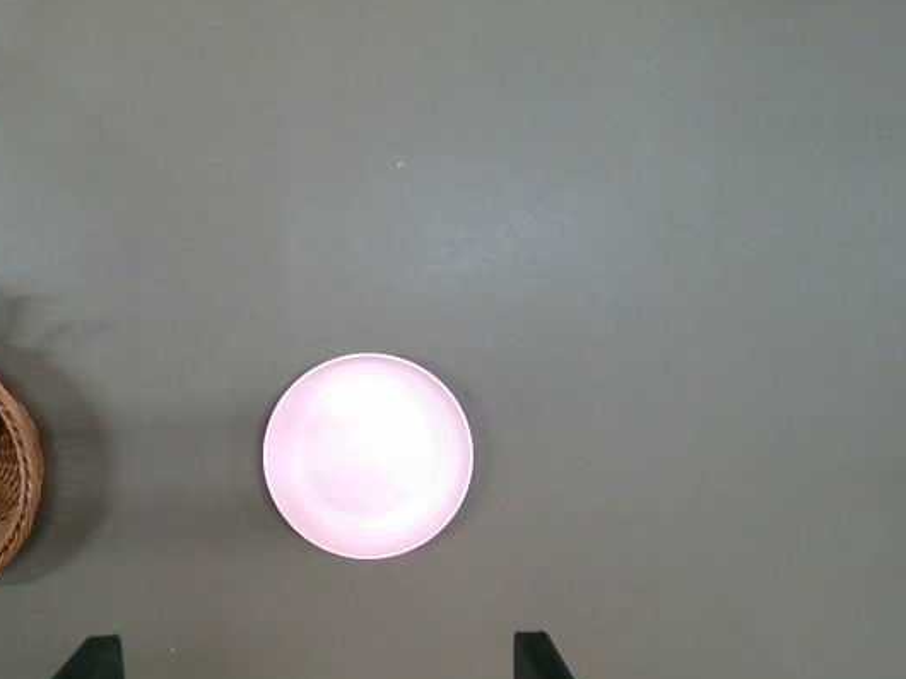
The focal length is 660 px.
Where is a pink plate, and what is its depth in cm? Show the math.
Location: (368, 443)
Endpoints: (264, 456), (472, 456)
Apparent size = 472 − 264 = 208 px
Physical size ≈ 19.5 cm
Depth = focal length × physical size / apparent size = 660 × 19.5 / 208 = 61.9 cm
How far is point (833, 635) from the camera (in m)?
0.662
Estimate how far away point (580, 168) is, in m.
0.603
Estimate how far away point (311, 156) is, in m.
0.604
